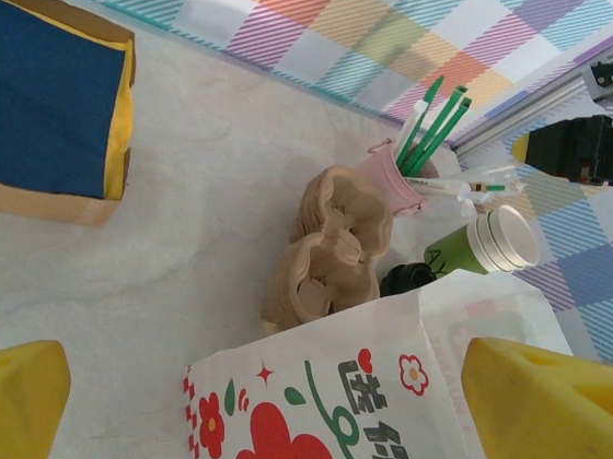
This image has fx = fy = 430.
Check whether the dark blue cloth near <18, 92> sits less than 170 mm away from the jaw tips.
No.

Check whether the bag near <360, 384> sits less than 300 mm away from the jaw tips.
Yes.

